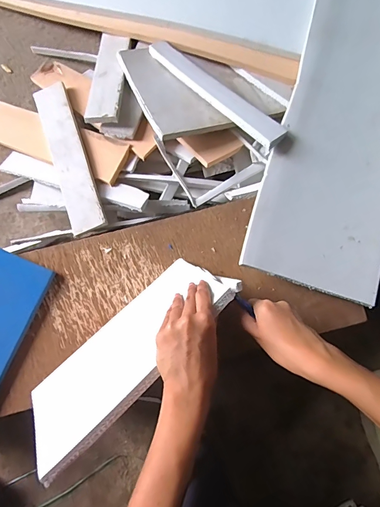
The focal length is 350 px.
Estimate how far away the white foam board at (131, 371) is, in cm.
45.4
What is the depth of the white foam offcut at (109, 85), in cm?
61.0
